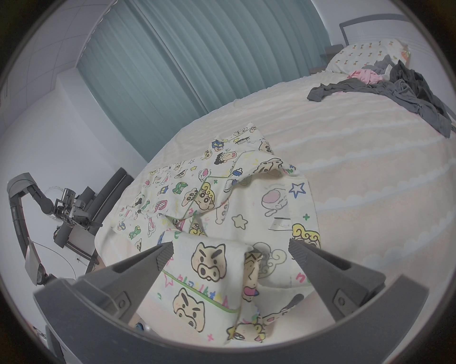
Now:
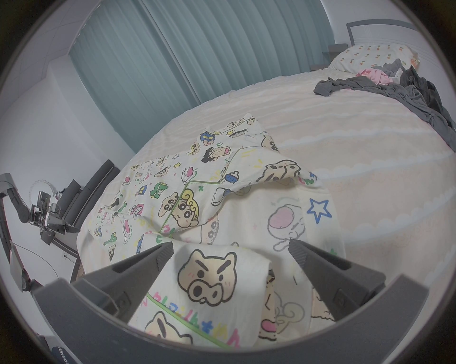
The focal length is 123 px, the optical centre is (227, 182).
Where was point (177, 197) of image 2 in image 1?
[196, 191]
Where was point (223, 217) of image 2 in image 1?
[231, 200]
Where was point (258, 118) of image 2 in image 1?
[259, 126]
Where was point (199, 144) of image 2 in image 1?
[211, 151]
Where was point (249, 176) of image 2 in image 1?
[249, 170]
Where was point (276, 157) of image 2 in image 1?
[268, 157]
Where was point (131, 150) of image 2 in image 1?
[143, 158]
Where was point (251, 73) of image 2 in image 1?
[253, 80]
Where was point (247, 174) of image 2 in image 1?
[248, 169]
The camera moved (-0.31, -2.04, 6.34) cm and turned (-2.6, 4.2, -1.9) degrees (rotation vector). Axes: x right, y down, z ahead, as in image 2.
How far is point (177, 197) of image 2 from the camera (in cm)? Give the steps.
Same point in image 1: (196, 191)
Lens distortion: small
With the camera's turn undone = (196, 191) rotated by (2.6, -4.2, 1.9) degrees = (186, 184)
Shift in y = 184 − 197 = -13 px
Pixels from centre = 184 − 182 = 2 px
Depth = (focal length × move down − pixels from centre × move ahead) / shift = (123 × (-2.04) − 2 × 6.34) / (-13) = (-250.92 − 12.68) / (-13) = -263.6 / (-13) = 20.3 cm
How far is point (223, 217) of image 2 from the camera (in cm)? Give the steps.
Same point in image 1: (231, 200)
Lens distortion: small
With the camera's turn undone = (231, 200) rotated by (2.6, -4.2, 1.9) degrees = (221, 194)
Shift in y = 194 − 217 = -23 px
Pixels from centre = 194 − 182 = 12 px
Depth = (focal length × move down − pixels from centre × move ahead) / shift = (123 × (-2.04) − 12 × 6.34) / (-23) = (-250.92 − 76.08) / (-23) = -327 / (-23) = 14.2 cm
